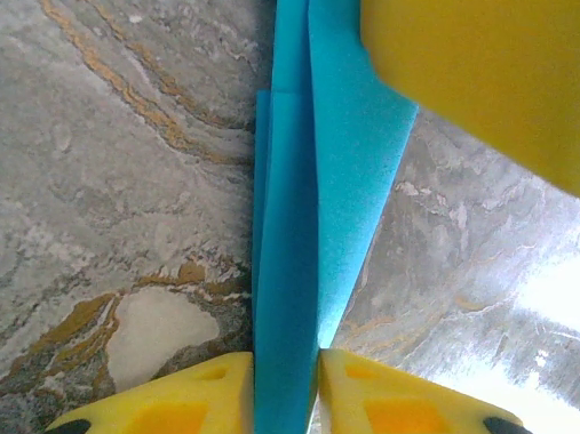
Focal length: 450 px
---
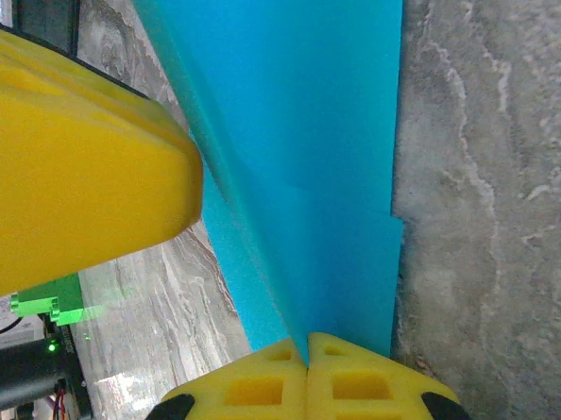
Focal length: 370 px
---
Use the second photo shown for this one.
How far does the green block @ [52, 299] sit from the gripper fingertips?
~0.340 metres

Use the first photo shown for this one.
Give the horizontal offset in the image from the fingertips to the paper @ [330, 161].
right: 0.009 metres

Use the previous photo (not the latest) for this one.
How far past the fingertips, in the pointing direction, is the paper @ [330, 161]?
~0.015 metres

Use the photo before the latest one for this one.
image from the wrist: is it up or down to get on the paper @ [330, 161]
up

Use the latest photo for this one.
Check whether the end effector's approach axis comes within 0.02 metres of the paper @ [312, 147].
no

